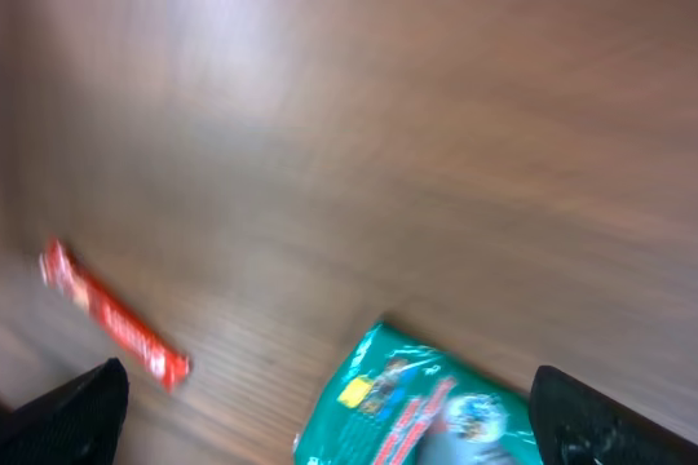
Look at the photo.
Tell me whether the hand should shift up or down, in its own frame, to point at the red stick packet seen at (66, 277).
down

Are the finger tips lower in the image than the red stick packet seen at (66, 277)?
yes

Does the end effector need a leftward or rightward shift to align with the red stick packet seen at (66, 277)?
left

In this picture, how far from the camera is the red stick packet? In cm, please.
35.6

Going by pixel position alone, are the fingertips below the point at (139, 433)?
no

